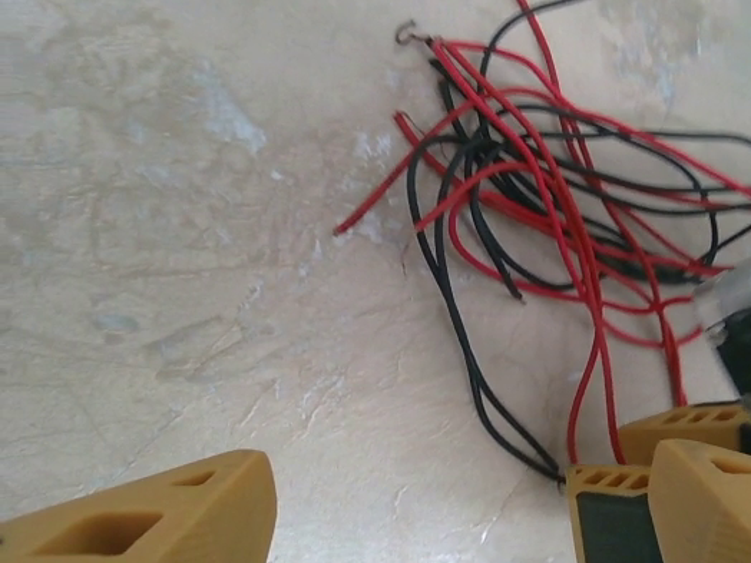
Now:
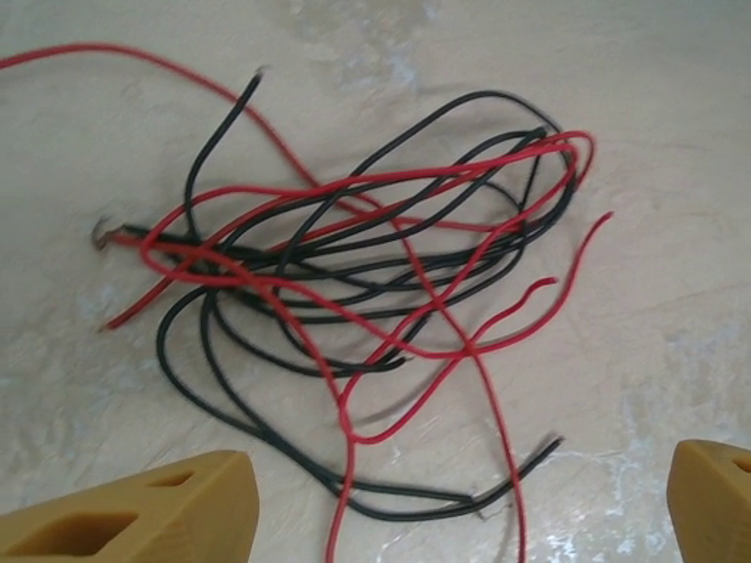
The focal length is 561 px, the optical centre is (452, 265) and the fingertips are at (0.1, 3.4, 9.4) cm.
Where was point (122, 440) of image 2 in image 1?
[347, 281]
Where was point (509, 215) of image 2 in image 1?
[705, 253]
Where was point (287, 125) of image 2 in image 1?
[567, 79]
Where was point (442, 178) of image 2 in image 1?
[691, 189]
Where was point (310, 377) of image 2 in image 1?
[511, 303]
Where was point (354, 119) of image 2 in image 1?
[618, 104]
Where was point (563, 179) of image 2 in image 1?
out of view
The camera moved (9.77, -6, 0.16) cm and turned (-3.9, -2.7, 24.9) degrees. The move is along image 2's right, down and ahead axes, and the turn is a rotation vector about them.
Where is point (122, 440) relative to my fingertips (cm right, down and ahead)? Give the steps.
Match in image 1: (347, 281)
Lens distortion: small
Corrected for the turn = (347, 281) rotated by (3.9, 2.7, -24.9) degrees = (382, 281)
Shift in x = 382 - 122 = 260 px
Pixels from centre = 382 - 452 = -70 px
Depth = (focal length * move right - pixels from centre * move ahead) / shift = (561 * 9.77 - (-70) * 0.16) / 260 = (5480.97 - (-11.2)) / 260 = 5492.17 / 260 = 21.1 cm
Right of the camera ≈ -12.6 cm
Down from the camera ≈ 6.7 cm
From the fingertips = (right, down, depth) - fingertips = (-12.6, 6.7, 21.1) - (0.1, 3.4, 9.4) = (-12.7, 3.3, 11.7) cm
Between the fingers? no
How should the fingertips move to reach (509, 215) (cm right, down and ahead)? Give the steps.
Match in image 1: (705, 253)
Lens distortion: small
Corrected for the turn = (705, 253) rotated by (3.9, 2.7, -24.9) degrees = (701, 100)
Shift in x = 701 - 509 = 192 px
Pixels from centre = 701 - 452 = 249 px
Depth = (focal length * move right - pixels from centre * move ahead) / shift = (561 * 9.77 - 249 * 0.16) / 192 = (5480.97 - 39.84) / 192 = 5441.13 / 192 = 28.3 cm
Right of the camera = (x - centre x) * depth / focal length = (509 - 452) * 28.3 / 561 = 2.9 cm
Down from the camera = (y - centre y) * depth / focal length = (215 - 265) * 28.3 / 561 = -2.5 cm
From the fingertips = (right, down, depth) - fingertips = (2.9, -2.5, 28.3) - (0.1, 3.4, 9.4) = (2.8, -5.9, 18.9) cm
Between the fingers? no
